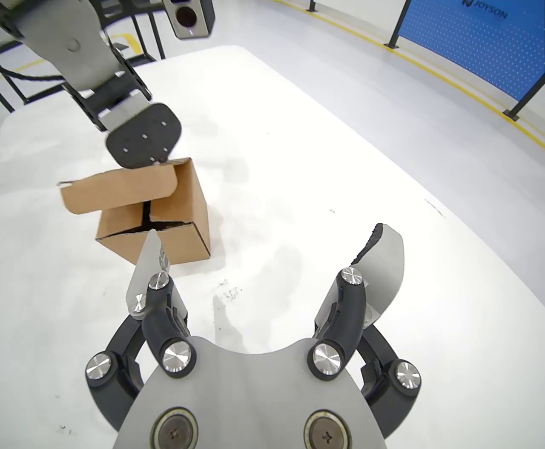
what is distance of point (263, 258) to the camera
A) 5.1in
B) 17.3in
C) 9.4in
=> C
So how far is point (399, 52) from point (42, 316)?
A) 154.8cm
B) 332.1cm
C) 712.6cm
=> B
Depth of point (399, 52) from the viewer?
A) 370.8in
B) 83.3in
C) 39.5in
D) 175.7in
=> B
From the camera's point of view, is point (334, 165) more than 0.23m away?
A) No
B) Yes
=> B
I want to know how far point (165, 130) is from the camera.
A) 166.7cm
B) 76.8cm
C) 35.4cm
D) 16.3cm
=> D
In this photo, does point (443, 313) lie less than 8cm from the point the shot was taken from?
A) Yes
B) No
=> B
